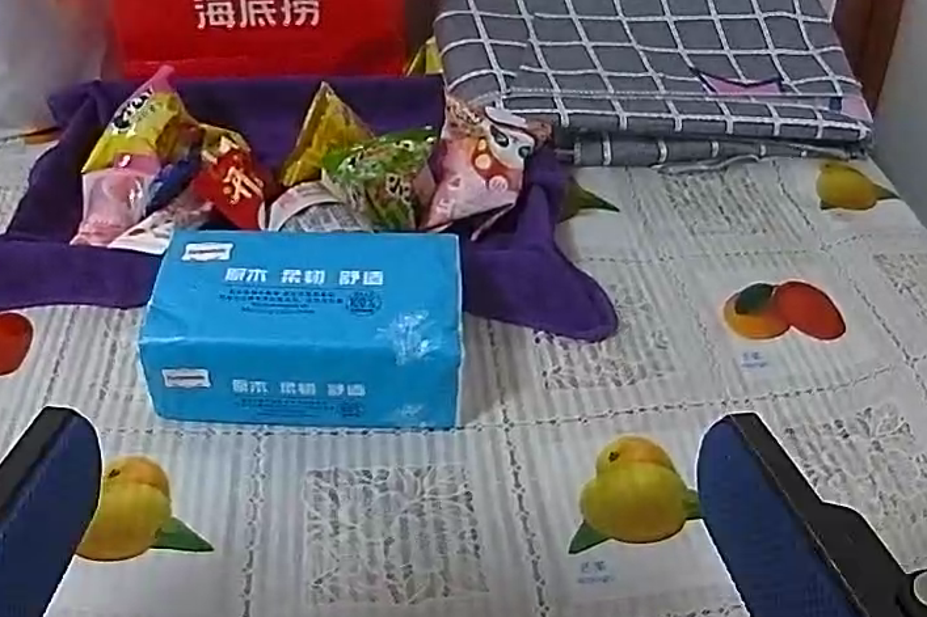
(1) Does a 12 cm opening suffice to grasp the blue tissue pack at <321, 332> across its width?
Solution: yes
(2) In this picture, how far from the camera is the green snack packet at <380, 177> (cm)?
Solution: 46.4
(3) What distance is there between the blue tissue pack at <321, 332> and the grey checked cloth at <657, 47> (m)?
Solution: 0.392
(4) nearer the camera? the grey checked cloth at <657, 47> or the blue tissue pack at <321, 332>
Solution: blue tissue pack
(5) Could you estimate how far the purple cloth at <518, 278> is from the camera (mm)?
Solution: 443
